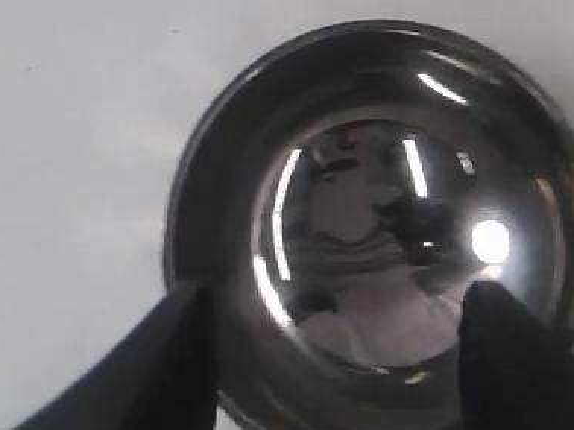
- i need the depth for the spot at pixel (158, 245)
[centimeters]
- About 23.6 centimeters.
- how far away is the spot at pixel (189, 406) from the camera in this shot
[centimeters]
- I'd estimate 12.3 centimeters.
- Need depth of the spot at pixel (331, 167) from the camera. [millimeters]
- Estimated at 214 millimeters.
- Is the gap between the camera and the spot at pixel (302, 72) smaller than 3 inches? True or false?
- False
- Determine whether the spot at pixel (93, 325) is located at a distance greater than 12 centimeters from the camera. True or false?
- True
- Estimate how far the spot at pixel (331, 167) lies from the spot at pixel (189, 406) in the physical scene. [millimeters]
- My estimate is 105 millimeters.
